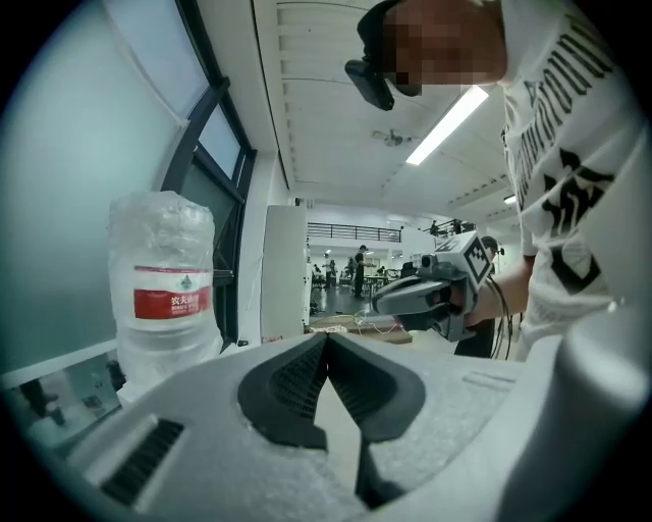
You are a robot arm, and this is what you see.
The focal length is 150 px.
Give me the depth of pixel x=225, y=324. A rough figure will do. About 1.5 m.
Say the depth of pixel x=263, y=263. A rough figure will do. About 1.6 m.
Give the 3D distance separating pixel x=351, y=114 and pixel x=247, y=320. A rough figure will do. About 2.6 m.
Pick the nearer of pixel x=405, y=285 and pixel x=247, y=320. Pixel x=405, y=285.
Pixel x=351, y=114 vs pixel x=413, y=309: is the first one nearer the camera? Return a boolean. False
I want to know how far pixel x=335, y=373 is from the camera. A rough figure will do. About 0.1 m.
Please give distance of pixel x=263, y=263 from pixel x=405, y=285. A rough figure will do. About 1.6 m.
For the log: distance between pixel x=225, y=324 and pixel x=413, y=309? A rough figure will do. About 2.0 m.
